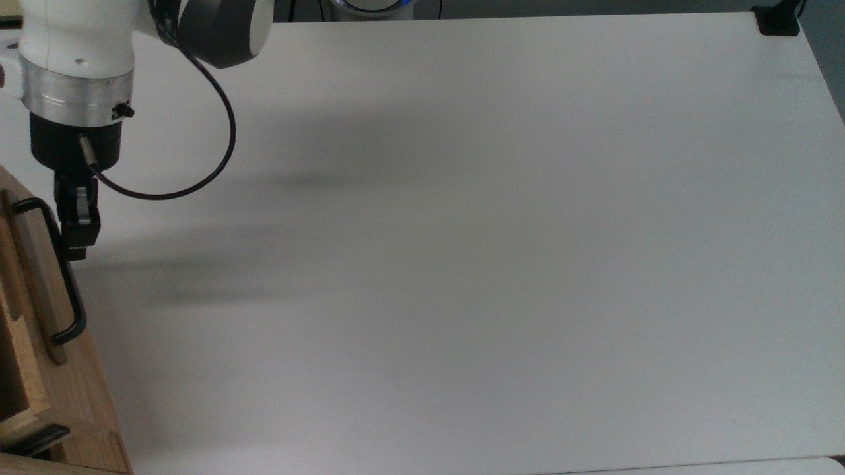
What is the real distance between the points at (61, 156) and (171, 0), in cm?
16.9
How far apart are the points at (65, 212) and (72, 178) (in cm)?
5.7
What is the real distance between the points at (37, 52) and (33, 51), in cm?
0.4
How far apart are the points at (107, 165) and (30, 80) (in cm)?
9.9
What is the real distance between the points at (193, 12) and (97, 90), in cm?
10.5
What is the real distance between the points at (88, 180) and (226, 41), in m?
0.184
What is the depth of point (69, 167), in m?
0.533
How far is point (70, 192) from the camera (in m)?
0.545
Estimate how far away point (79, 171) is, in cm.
53.8
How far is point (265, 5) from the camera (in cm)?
54.0
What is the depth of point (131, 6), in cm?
47.6
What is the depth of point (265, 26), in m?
0.549
